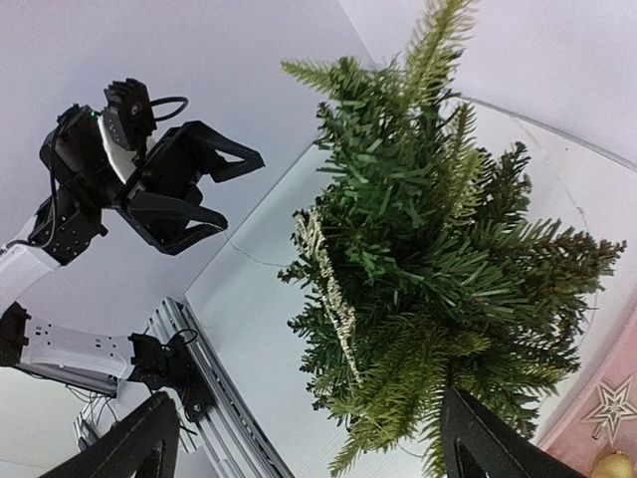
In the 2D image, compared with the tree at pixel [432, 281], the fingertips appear lower.
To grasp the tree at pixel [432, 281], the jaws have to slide right.
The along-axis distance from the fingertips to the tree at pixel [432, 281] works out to 3.1 in.
